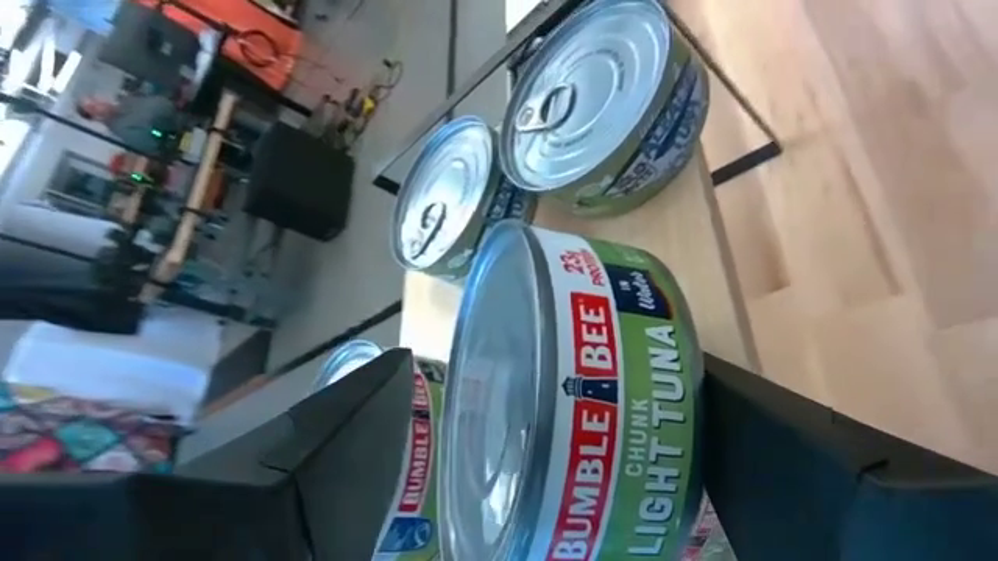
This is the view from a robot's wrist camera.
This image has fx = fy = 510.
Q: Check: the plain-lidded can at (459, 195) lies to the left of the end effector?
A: Yes
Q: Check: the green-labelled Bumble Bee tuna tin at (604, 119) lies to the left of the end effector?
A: No
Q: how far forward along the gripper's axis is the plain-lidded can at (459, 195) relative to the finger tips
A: About 15.1 centimetres
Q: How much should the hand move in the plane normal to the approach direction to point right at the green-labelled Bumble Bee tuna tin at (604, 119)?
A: Right 2.7 centimetres, up 4.9 centimetres
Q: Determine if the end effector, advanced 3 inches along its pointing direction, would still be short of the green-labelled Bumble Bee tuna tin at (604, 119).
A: Yes
